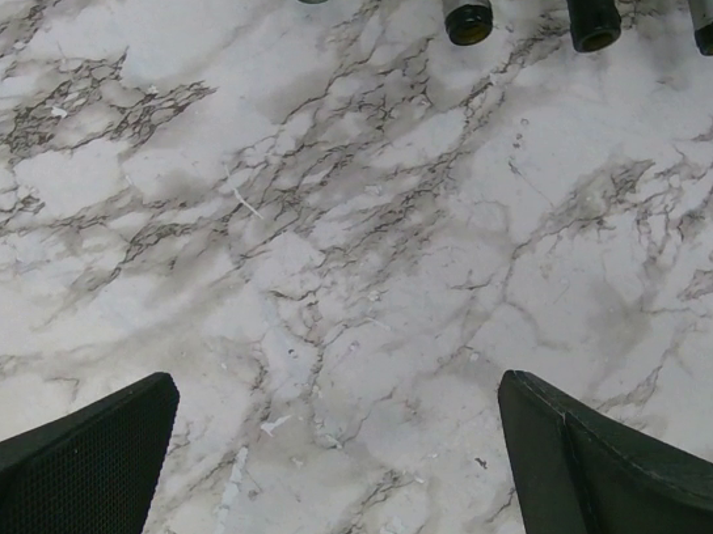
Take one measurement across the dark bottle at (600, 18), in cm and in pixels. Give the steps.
Real size ~ 2.9 cm
Edge pixels: (570, 22), (618, 16)
Size in pixels = sqrt((618 - 570)**2 + (22 - 16)**2) = 48 px
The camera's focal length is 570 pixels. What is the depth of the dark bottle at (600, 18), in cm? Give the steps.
Depth = focal length * real size / size in pixels = 570 * 2.9 / 48 = 34.4 cm
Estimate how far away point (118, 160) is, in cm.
33.4
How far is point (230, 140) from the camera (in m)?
0.35
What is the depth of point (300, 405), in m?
0.33
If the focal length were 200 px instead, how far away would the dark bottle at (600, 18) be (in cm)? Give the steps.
Depth = focal length * real size / size in pixels = 200 * 2.9 / 48 = 12.1 cm
